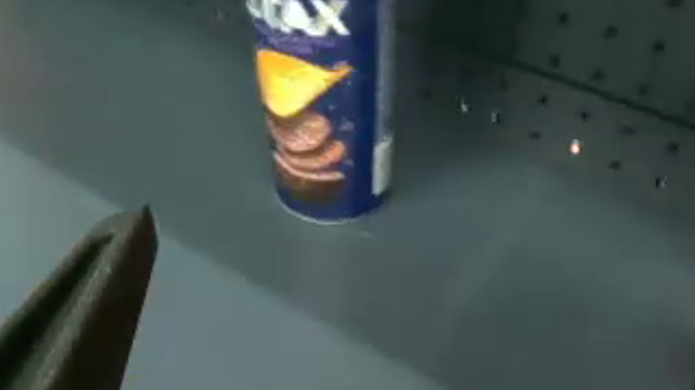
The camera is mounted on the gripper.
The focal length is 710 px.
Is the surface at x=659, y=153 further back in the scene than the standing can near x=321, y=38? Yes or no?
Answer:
yes
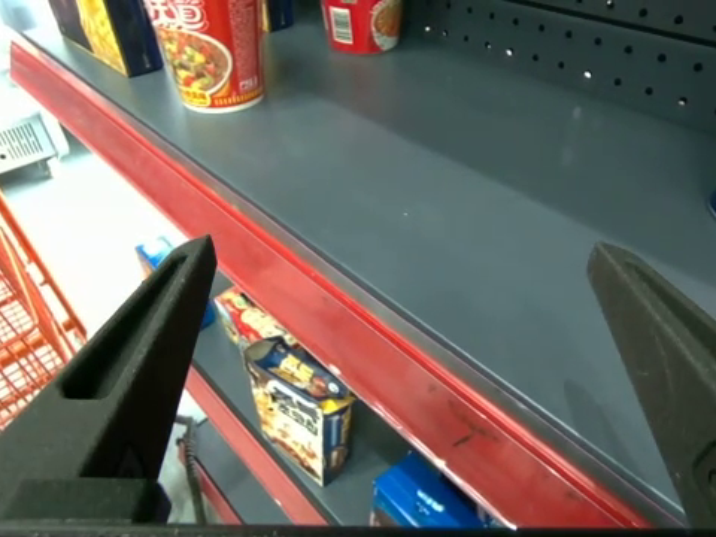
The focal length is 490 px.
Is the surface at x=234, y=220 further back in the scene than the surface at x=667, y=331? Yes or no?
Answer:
yes
